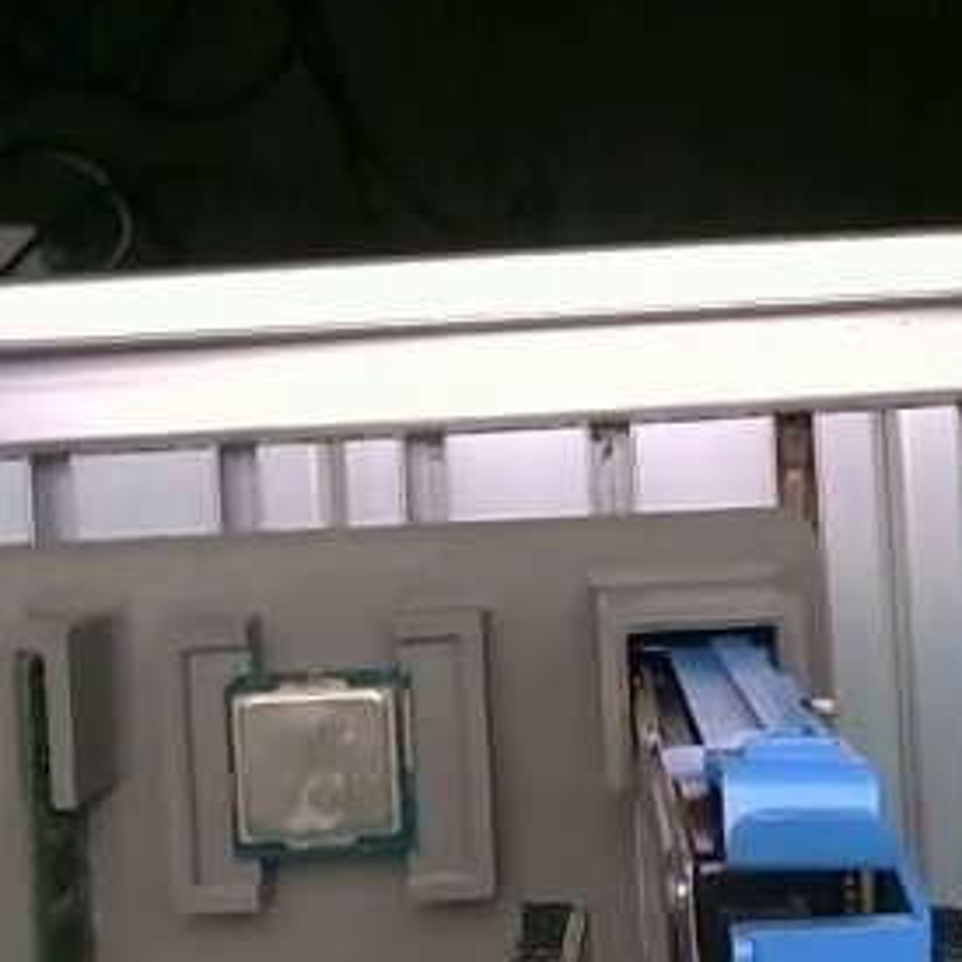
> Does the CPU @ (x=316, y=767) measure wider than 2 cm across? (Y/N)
Y
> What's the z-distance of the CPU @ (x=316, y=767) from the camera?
275 mm
